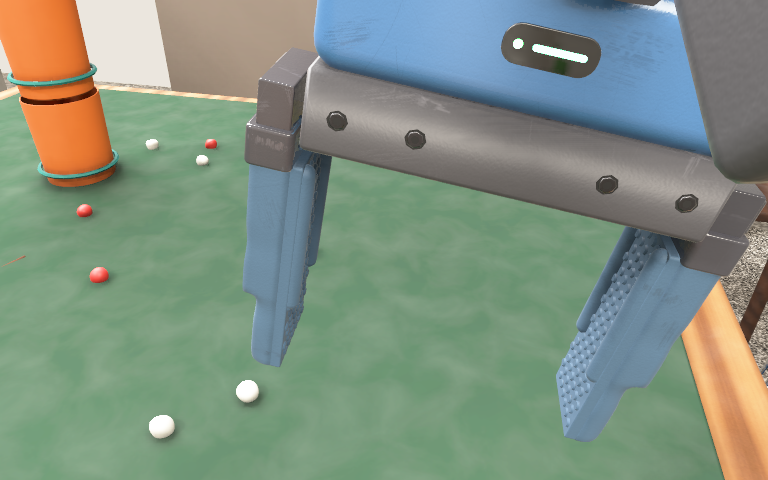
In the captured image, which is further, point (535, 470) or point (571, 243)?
point (571, 243)

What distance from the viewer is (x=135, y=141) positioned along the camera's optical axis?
3.004 ft

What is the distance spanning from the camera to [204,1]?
2146mm

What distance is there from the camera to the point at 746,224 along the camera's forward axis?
0.453 ft

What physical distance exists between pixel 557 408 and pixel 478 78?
39.6cm

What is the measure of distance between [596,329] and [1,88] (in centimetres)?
375.2

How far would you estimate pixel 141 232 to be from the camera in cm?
67.9

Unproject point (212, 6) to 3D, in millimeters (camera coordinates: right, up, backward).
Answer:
(-638, 868, -2149)

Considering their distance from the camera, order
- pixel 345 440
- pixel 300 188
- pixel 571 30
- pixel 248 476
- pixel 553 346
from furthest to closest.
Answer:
pixel 553 346
pixel 345 440
pixel 248 476
pixel 300 188
pixel 571 30

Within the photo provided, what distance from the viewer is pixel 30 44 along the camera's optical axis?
679 mm

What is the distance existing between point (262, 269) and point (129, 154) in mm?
799

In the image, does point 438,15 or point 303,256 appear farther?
point 303,256

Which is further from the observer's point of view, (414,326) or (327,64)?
(414,326)

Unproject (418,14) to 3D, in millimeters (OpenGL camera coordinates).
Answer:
(7, 44, -112)

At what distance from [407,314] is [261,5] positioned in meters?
1.865

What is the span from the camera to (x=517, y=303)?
0.570 m

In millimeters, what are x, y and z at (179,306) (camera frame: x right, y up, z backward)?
(-199, -65, -562)

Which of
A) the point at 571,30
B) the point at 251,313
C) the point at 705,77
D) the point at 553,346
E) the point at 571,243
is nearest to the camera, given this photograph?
the point at 705,77

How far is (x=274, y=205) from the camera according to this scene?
0.153m

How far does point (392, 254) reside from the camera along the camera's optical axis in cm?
64.4

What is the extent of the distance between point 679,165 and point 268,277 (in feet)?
0.359

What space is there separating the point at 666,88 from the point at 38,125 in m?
0.800

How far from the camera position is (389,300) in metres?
0.573
